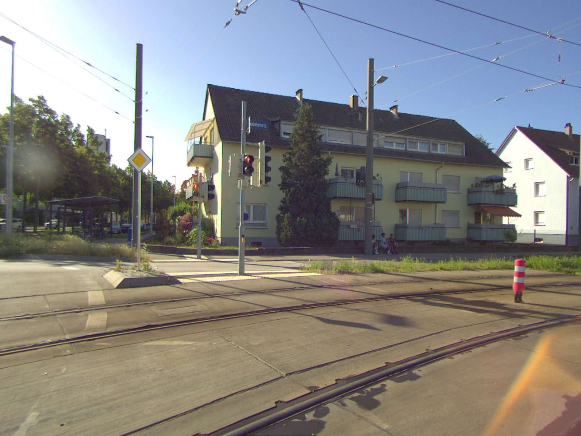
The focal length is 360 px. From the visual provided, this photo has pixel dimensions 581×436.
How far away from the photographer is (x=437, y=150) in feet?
98.5

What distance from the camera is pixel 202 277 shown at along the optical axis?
27.2ft

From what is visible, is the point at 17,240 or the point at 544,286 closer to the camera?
the point at 544,286

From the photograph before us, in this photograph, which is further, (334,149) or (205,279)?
(334,149)

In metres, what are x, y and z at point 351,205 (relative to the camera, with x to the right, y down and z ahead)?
(4.43, -0.89, 26.49)

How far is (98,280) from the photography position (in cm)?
750

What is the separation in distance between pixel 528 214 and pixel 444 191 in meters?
14.4

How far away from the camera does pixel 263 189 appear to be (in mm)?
23776

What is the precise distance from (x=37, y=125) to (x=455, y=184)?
128 ft

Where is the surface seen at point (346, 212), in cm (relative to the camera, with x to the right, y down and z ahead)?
(406, -41, 2651)

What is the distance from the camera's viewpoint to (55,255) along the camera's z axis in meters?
12.7

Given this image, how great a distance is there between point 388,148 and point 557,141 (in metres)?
24.4

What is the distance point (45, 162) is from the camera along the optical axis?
1280 inches

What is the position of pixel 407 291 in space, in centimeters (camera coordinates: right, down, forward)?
(249, 150, 775)

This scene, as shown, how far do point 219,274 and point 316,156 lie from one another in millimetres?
13303

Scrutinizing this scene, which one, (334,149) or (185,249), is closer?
(185,249)

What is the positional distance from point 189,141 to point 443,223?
68.8ft

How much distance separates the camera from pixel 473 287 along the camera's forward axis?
8.67m

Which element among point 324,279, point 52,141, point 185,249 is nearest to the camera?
point 324,279

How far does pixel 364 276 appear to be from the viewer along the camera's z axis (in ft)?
31.3

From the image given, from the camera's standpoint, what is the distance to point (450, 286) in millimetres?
8398

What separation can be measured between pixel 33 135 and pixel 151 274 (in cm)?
3503

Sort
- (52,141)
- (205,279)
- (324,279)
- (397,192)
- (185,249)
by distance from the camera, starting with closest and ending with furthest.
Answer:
(205,279) < (324,279) < (185,249) < (397,192) < (52,141)
